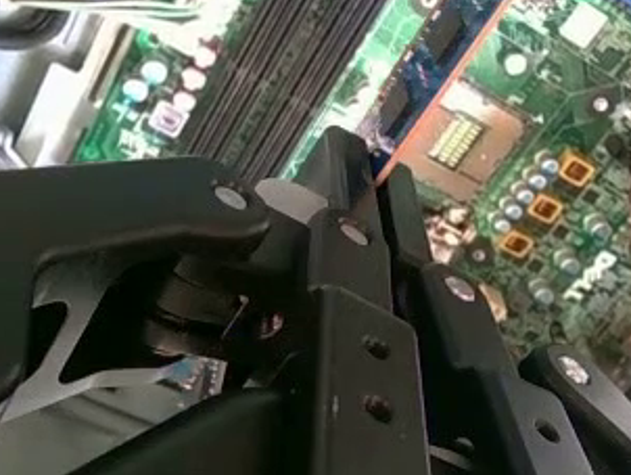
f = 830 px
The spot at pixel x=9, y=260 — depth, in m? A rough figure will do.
0.08 metres.
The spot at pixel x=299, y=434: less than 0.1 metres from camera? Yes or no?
Yes.
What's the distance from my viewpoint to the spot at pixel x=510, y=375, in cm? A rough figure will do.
10 centimetres.
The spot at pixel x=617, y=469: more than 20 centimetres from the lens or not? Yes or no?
No.
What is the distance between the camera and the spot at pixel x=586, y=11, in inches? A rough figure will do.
11 inches.
